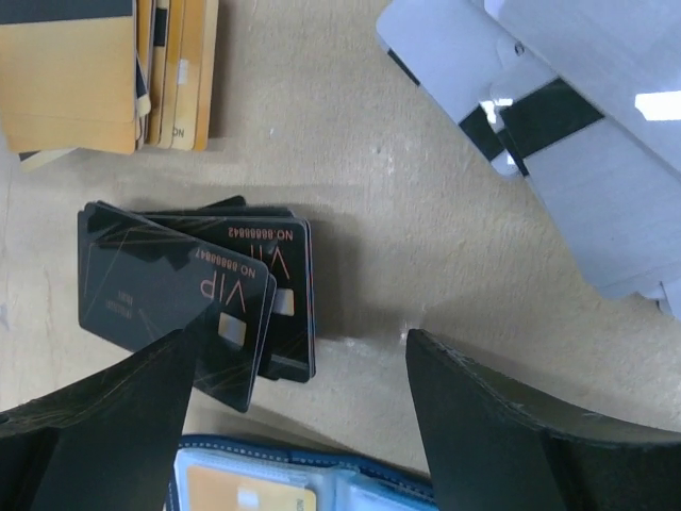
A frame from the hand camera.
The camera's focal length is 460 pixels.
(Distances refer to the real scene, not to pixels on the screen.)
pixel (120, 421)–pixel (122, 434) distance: 0.3 centimeters
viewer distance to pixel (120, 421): 8.4 centimeters
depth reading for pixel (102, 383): 9.0 centimeters
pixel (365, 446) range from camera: 17.5 centimeters
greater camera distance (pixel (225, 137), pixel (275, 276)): Pixel (225, 137)
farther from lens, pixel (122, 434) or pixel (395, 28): Pixel (395, 28)
